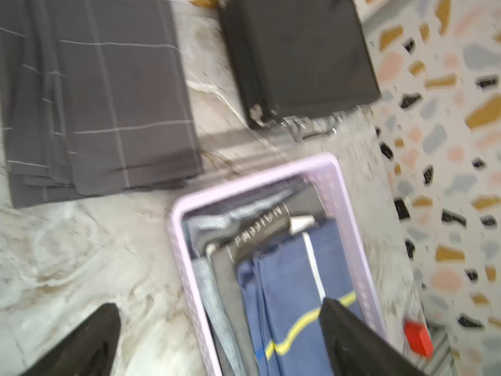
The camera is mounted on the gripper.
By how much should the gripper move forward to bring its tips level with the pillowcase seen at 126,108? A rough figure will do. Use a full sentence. In the pointing direction, the distance still to close between the jaws and the pillowcase seen at 126,108 is 21cm.
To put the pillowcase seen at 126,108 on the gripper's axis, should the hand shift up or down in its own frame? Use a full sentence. To aim directly at the pillowcase seen at 126,108, the end effector must shift, in its own frame, up.
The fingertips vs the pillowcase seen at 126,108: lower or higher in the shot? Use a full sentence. In the shot, the fingertips appear lower than the pillowcase seen at 126,108.
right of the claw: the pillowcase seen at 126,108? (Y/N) N
